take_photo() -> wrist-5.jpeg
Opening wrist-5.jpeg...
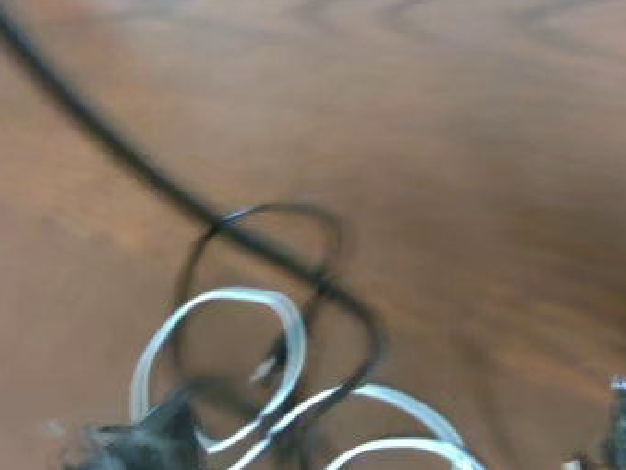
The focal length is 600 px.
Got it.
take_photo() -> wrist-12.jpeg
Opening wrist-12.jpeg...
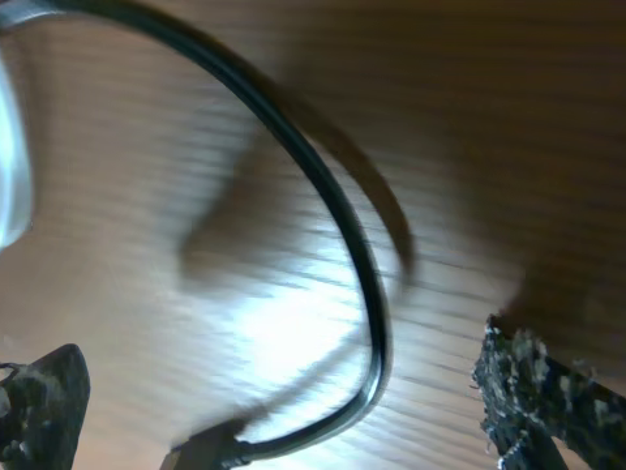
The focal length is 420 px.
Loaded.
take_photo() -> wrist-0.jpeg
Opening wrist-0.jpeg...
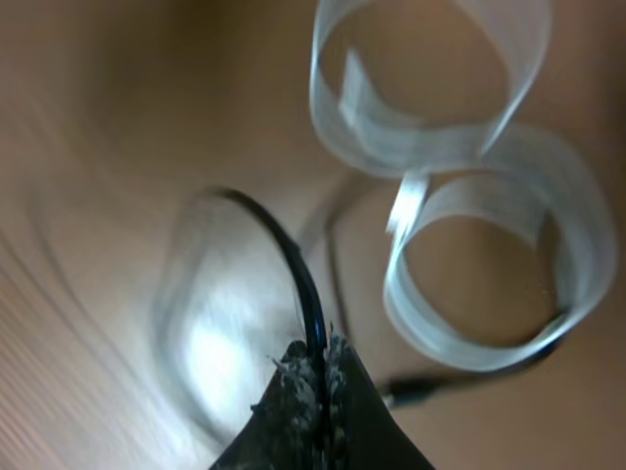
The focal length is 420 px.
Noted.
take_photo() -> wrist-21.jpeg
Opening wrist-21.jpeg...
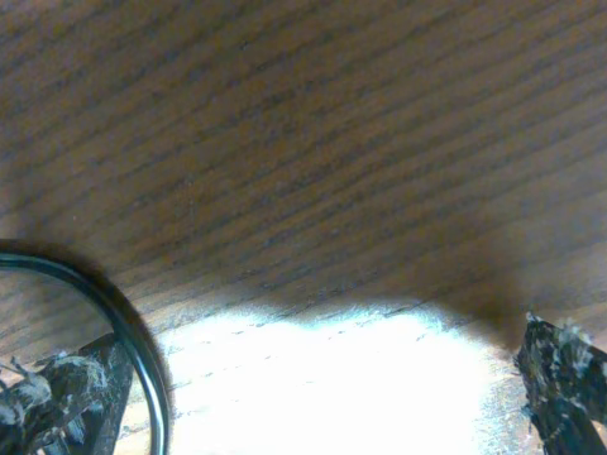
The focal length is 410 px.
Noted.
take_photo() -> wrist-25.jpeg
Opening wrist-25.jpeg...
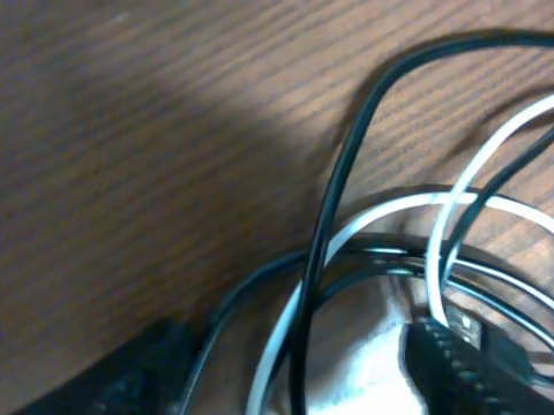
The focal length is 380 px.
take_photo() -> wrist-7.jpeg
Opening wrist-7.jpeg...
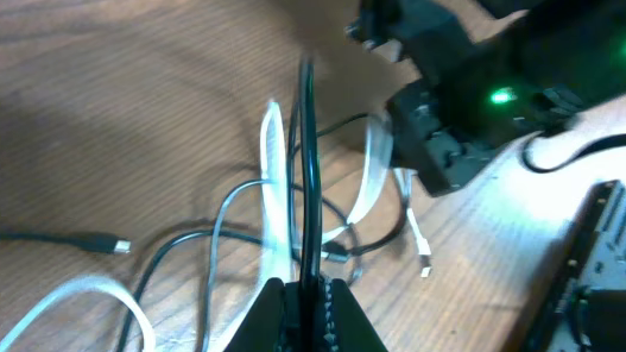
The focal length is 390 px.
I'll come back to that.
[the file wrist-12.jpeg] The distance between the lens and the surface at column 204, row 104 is 9.2 centimeters.
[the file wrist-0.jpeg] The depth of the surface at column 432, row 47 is 20.8 centimeters.
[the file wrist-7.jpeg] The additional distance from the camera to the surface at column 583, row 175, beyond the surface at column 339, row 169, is 15.8 centimeters.
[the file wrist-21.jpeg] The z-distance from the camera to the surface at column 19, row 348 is 9.6 centimeters.
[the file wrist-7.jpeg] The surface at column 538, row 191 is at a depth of 40.9 centimeters.
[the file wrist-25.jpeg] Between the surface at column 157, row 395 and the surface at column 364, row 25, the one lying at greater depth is the surface at column 364, row 25.
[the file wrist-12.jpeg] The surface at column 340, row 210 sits 9.4 centimeters from the camera.
